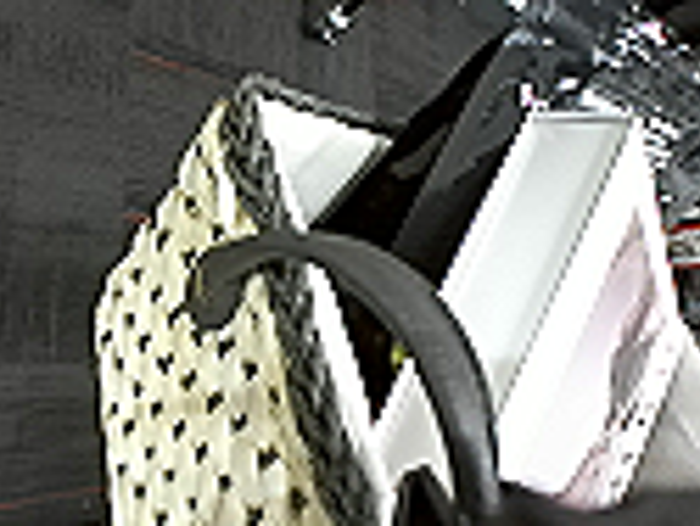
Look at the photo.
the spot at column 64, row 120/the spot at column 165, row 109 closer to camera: The spot at column 64, row 120
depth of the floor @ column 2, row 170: 783 millimeters
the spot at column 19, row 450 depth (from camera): 716 millimeters
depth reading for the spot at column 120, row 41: 956 millimeters
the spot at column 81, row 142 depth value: 871 millimeters
